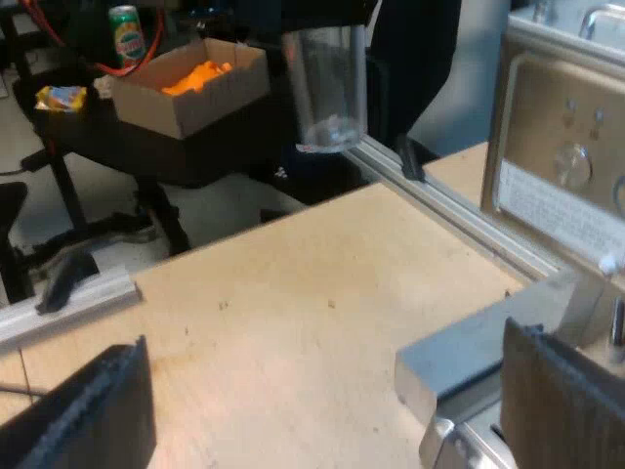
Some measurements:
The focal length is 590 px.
how far is point column 330, row 437 from the green can at column 126, row 29 in real life
Report lengths in centimetres. 95.9
How far back from the lens is the green can at column 126, row 29? Report lengths in centimetres. 114.5
Which is closer to the camera if you compare point column 199, row 211 and the aluminium rail at column 459, row 210? aluminium rail at column 459, row 210
What is the depth value of point column 330, row 437? Report lengths in centimetres. 46.4
Tell me if point column 305, row 41 is nearer to the camera than 56 cm. Write 1 for yes and 0 for no. 1
If I'm looking through this camera, how far away is point column 313, row 362? Report lengths in centimetres. 52.5
Would you say point column 452, row 180 or point column 332, row 320 is farther from the camera? point column 452, row 180
